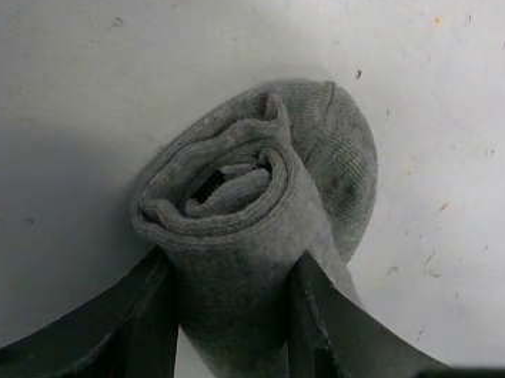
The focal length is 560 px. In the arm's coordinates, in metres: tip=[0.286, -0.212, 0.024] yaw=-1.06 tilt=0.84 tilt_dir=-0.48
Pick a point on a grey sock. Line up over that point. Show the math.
Grey sock: pixel (267, 183)
Going straight down, the gripper lands at: (198, 233)
Gap right in the image ≈ 0.003 m
Gap up in the image ≈ 0.024 m
Image right, in the arm's axes = (cos(yaw), sin(yaw)) = (cos(-1.06), sin(-1.06)) = (0.489, -0.872)
Image up, in the arm's axes = (-sin(yaw), cos(yaw)) = (0.872, 0.489)
Move = gap right × image right + gap up × image up = 0.003 × (0.489, -0.872) + 0.024 × (0.872, 0.489) = (0.022, 0.009) m
Goal = tip + move = (0.286, -0.212) + (0.022, 0.009) = (0.308, -0.203) m
Length of the move = √(0.022² + 0.009²) = 0.024 m
Lined up before moving (within 0.02 m)? 0.024 ≥ 0.02, so no
